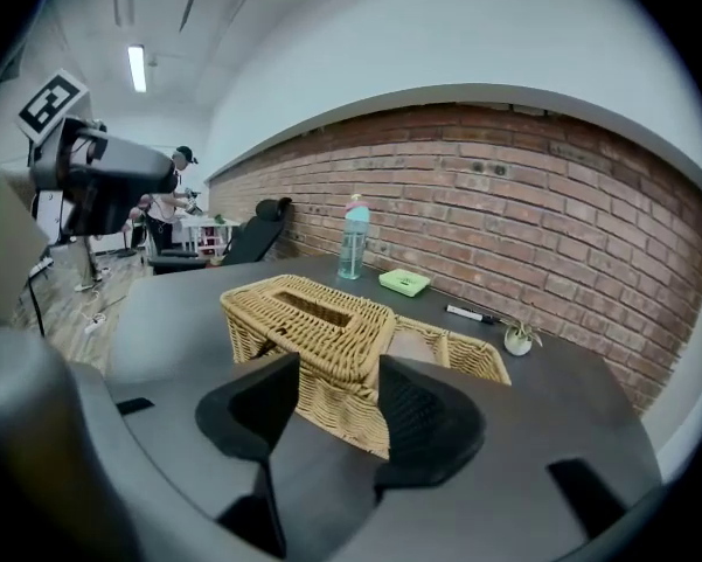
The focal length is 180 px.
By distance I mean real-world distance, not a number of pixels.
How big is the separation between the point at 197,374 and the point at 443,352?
0.309 metres

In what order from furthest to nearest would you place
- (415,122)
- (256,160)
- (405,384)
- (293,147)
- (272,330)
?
(256,160), (293,147), (415,122), (272,330), (405,384)

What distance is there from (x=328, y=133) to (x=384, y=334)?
1.050m

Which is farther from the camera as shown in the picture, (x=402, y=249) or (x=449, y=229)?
(x=402, y=249)

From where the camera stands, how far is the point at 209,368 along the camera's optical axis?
0.189 m

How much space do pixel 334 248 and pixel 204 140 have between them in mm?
4246

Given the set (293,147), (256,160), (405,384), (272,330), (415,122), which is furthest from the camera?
(256,160)

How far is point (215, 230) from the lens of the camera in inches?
60.68

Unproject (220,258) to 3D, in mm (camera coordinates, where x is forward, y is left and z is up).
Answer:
(1445, 1257, 203)

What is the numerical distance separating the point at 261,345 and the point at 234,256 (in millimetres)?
1103

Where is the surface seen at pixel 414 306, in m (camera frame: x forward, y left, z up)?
(0.470, -0.173, -0.071)

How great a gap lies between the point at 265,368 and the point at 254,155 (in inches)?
76.79

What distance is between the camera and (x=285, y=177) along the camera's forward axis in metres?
1.064

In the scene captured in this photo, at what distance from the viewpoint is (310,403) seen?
152 millimetres

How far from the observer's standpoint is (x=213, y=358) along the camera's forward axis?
20.7cm

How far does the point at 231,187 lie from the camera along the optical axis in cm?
180.5

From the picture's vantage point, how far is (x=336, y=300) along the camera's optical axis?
0.755 feet

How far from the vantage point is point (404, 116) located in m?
0.534

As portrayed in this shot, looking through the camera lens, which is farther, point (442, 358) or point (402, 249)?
point (402, 249)

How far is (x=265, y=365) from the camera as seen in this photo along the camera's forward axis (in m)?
0.074

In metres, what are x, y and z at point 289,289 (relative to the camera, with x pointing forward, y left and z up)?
(0.236, 0.086, -0.012)

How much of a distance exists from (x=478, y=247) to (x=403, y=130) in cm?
53.3

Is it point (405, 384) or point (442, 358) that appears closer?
point (405, 384)
